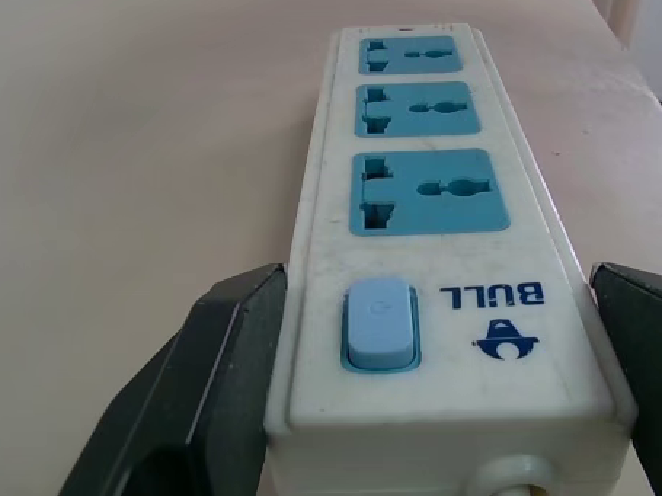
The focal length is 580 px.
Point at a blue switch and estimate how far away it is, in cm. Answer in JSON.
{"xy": [380, 310], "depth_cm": 9.6}
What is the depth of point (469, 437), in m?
0.085
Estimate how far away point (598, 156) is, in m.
0.213
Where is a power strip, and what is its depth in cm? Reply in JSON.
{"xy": [448, 376], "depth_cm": 8.9}
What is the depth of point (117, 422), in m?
0.064
